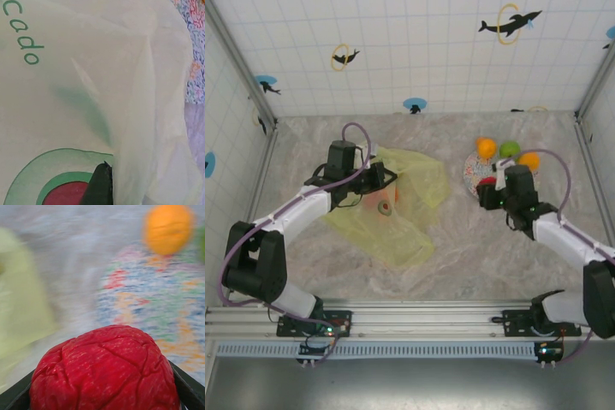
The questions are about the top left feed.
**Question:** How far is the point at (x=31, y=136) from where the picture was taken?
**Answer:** The point at (x=31, y=136) has a depth from the camera of 0.229 m.

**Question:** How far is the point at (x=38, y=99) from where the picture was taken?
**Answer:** The point at (x=38, y=99) has a depth from the camera of 0.230 m.

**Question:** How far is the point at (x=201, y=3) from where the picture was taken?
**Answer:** The point at (x=201, y=3) has a depth from the camera of 0.479 m.

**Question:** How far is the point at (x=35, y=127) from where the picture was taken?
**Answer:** The point at (x=35, y=127) has a depth from the camera of 0.230 m.

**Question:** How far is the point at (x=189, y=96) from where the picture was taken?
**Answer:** The point at (x=189, y=96) has a depth from the camera of 0.413 m.

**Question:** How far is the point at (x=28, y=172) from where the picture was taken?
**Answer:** The point at (x=28, y=172) has a depth from the camera of 0.225 m.

